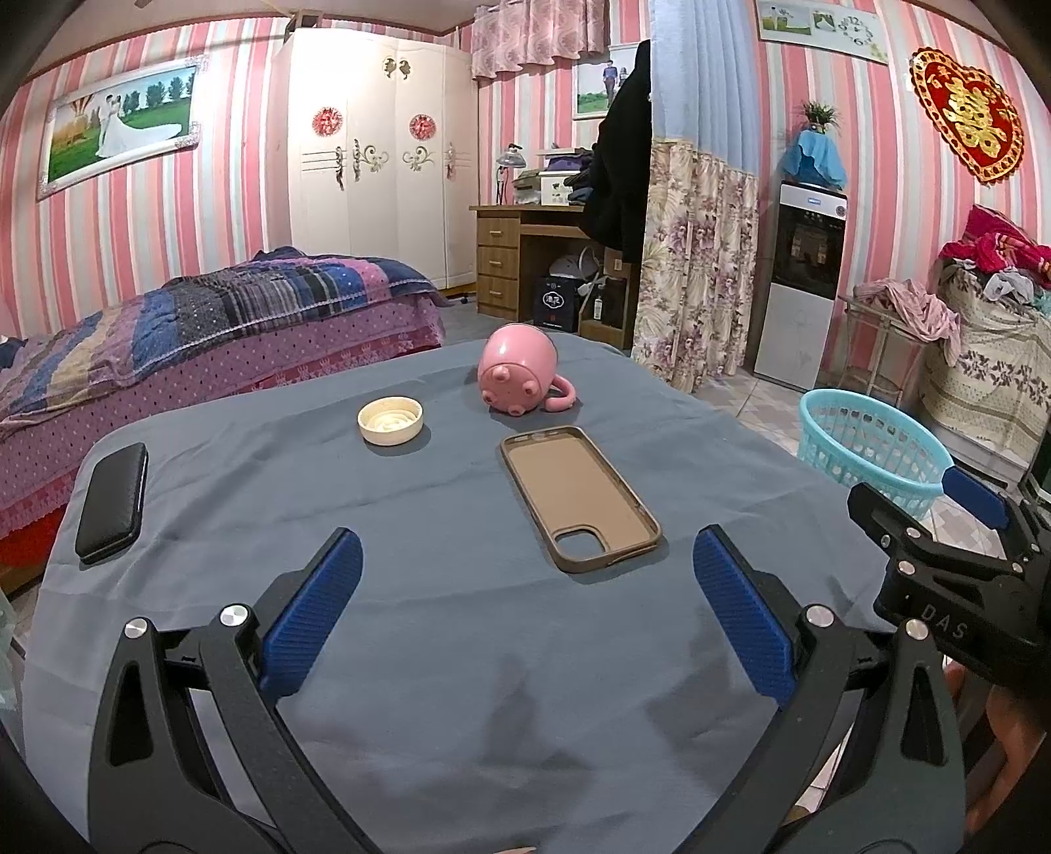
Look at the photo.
1. Is the basket near (855, 437) closer to the image's right edge than to its left edge?
A) no
B) yes
B
2. If you were moving the basket near (855, 437) instead, would you move it right or left, as the camera sees it, to put it dead centre?
A) right
B) left
B
